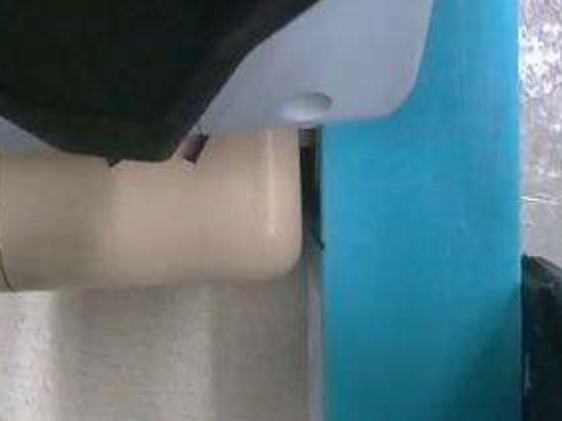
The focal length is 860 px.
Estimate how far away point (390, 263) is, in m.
0.127
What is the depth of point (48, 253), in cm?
11.7
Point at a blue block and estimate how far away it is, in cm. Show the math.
Position in the image: (416, 296)
Edges: (322, 250), (519, 250)
Size in the image = 519 - 322 = 197 px
True size ≈ 3.0 cm
Depth = focal length · true size / size in the image = 860 · 3.0 / 197 = 13.1 cm
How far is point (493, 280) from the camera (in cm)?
12.8
